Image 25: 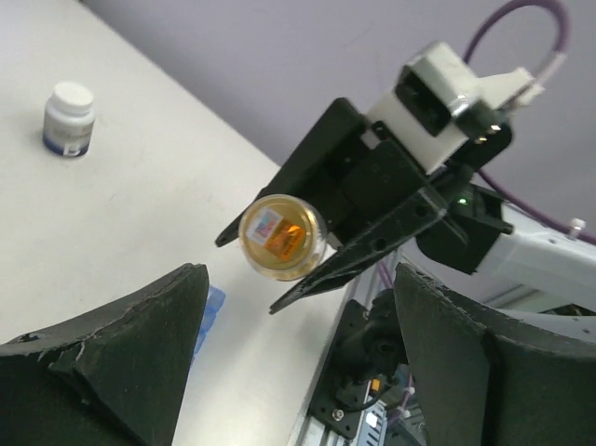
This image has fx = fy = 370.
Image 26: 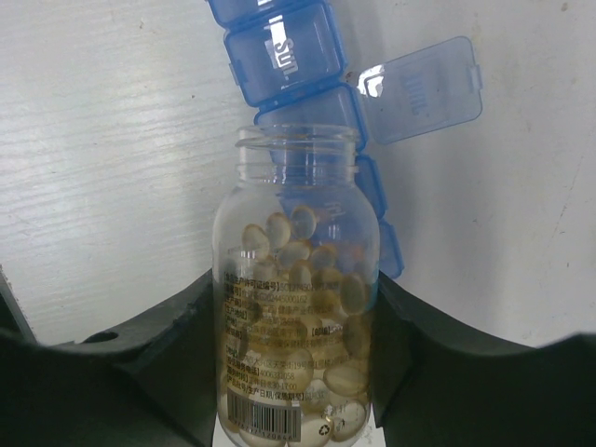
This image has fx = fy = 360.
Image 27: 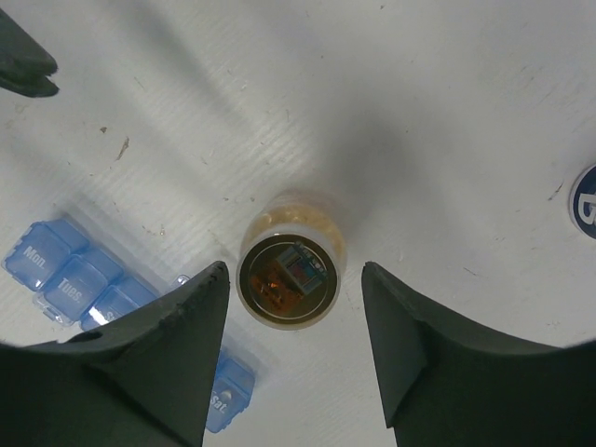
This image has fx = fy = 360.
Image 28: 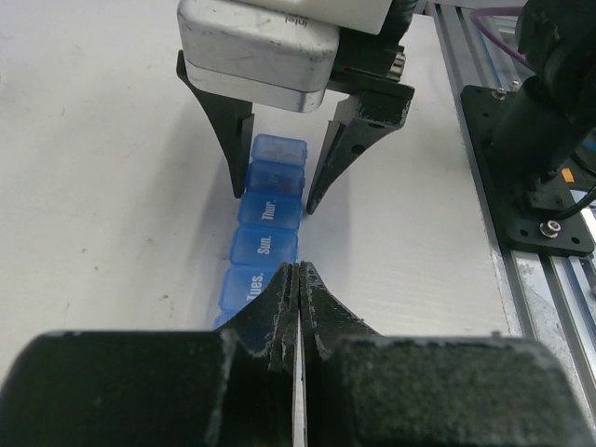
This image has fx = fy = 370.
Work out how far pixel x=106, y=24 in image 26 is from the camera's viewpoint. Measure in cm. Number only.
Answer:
14
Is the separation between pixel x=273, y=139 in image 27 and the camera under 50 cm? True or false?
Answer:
true
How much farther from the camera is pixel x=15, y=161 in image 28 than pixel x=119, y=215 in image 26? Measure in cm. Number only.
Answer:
9
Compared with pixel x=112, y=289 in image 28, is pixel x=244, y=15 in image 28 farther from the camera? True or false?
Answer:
false
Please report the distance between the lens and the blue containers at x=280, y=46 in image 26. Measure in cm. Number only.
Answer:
13
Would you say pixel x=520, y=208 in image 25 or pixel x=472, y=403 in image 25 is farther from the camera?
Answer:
pixel x=520, y=208 in image 25
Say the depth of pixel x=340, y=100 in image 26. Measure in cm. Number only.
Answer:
14
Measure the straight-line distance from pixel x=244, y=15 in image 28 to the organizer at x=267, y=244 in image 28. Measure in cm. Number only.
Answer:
14
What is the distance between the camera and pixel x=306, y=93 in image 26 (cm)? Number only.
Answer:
13
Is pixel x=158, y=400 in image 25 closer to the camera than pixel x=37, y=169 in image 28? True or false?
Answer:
true
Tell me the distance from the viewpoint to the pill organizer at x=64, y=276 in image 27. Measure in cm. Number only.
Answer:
22
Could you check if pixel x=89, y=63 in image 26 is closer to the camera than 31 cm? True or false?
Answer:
true
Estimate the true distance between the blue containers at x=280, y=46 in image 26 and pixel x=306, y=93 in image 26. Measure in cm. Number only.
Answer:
2
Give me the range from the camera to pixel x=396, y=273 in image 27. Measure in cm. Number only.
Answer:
23
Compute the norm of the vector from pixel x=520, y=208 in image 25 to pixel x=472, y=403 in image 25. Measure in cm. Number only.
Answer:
30
